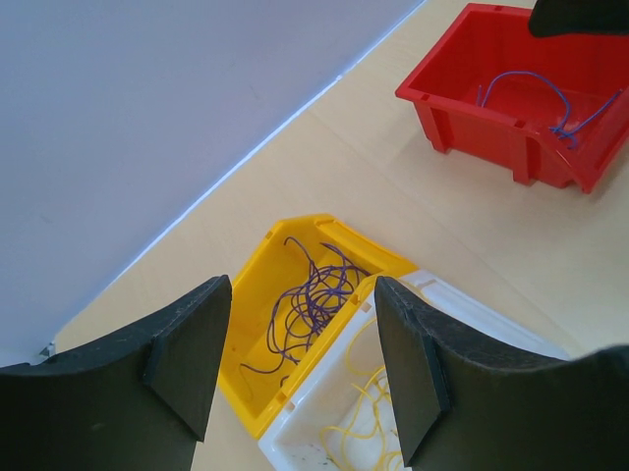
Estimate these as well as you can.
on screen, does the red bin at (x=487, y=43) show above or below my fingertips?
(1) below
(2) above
2
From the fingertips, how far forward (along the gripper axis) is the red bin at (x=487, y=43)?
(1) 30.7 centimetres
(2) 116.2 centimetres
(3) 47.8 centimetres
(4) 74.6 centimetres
1
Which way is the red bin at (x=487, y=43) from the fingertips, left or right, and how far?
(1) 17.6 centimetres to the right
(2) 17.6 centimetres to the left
1
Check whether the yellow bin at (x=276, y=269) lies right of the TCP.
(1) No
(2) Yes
1
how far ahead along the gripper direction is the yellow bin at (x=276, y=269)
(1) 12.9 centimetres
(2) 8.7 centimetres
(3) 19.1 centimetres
1
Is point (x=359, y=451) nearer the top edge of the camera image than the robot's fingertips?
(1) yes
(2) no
2
